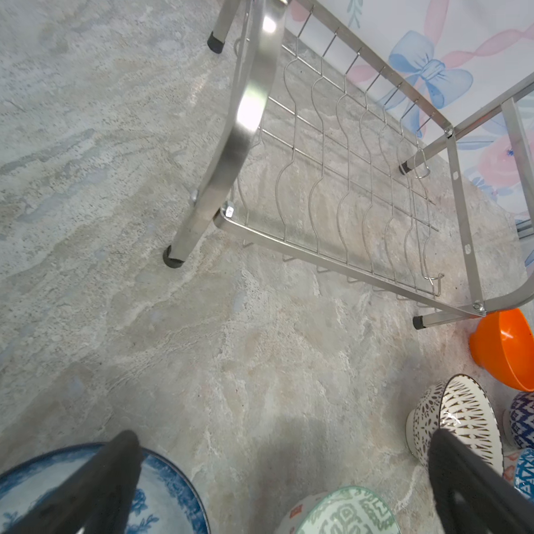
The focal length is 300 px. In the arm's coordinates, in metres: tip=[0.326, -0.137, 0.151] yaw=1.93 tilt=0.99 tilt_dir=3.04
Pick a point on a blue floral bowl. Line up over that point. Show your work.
Blue floral bowl: at (163, 506)
Going straight down, the gripper lands at: (172, 419)
Gap right in the image ≈ 0.000 m
Gap up in the image ≈ -0.046 m
Image right, in the arm's axes = (cos(yaw), sin(yaw)) = (cos(1.93), sin(1.93)) = (-0.352, 0.936)
Image up, in the arm's axes = (-sin(yaw), cos(yaw)) = (-0.936, -0.352)
Move = gap right · image right + gap up · image up = 0.000 · (-0.352, 0.936) + (-0.046) · (-0.936, -0.352) = (0.043, 0.016) m
Goal = tip + move = (0.326, -0.137) + (0.043, 0.016) = (0.369, -0.121) m
Length of the move = √(0.043² + 0.016²) = 0.046 m
Already lined up (within 0.02 m)? 0.046 ≥ 0.02, so no
